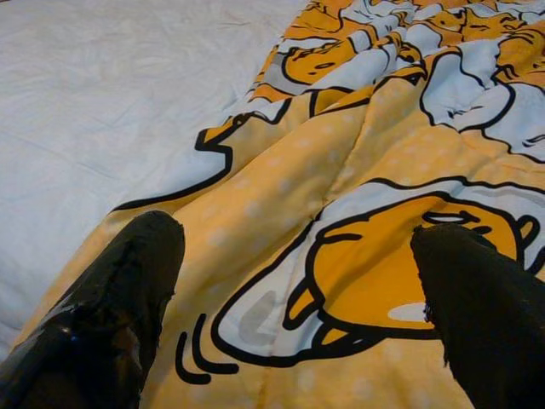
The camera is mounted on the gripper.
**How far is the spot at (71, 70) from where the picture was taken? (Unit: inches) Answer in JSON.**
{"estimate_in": 20.4}

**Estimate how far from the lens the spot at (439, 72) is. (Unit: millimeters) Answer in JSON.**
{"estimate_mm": 387}

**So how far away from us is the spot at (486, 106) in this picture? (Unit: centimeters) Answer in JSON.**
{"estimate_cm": 36.4}

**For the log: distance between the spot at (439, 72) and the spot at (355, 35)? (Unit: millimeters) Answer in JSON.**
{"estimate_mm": 168}

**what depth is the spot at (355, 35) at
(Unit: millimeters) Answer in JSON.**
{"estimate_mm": 506}

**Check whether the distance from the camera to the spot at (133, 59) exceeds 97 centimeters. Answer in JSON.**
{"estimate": false}

